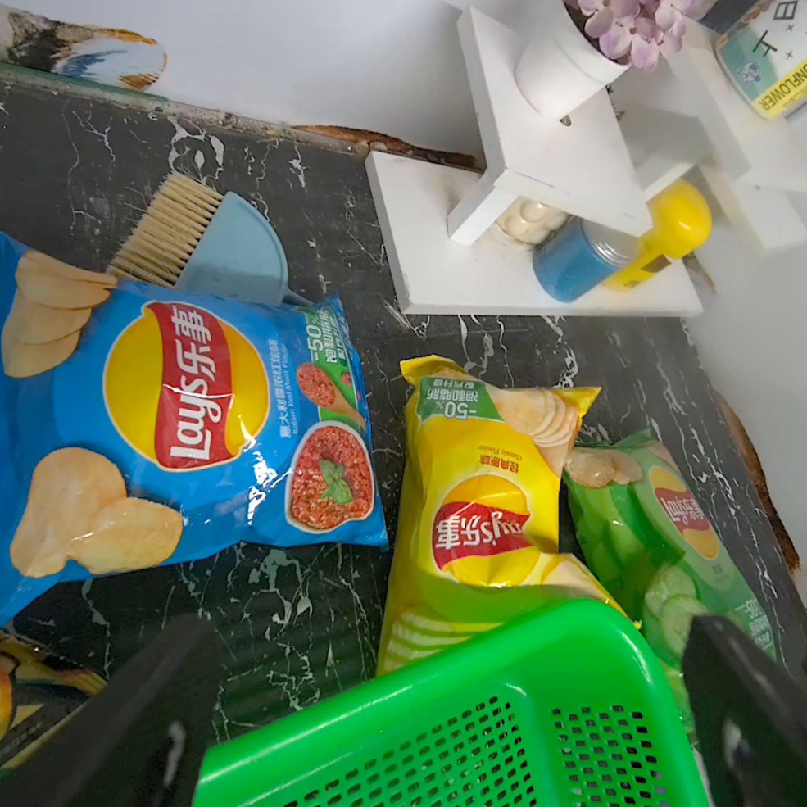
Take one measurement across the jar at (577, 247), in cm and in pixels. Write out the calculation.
Actual size ≈ 6.3 cm
Opposite edges: (562, 225), (601, 281)
Apparent size = √((601 - 562)² + (281 - 225)²) = 68 px
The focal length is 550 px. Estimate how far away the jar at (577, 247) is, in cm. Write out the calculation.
Distance = focal length · actual size / apparent size = 550 · 6.3 / 68 = 51.0 cm
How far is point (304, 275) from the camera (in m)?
0.427
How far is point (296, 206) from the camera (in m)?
0.450
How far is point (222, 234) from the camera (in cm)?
39.5
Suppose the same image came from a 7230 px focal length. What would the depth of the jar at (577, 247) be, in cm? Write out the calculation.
Distance = focal length · actual size / apparent size = 7230 · 6.3 / 68 = 669.8 cm
